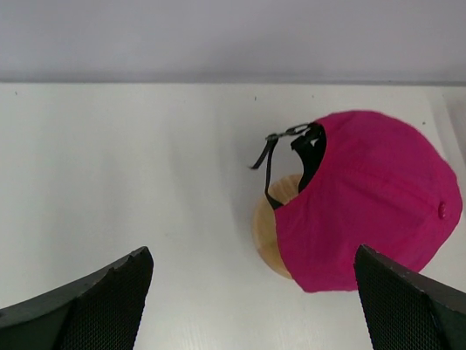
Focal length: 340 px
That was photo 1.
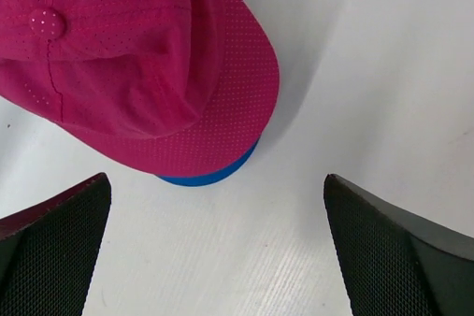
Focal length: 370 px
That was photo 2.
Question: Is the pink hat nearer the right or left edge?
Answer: Left

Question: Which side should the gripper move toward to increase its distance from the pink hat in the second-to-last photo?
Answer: Left

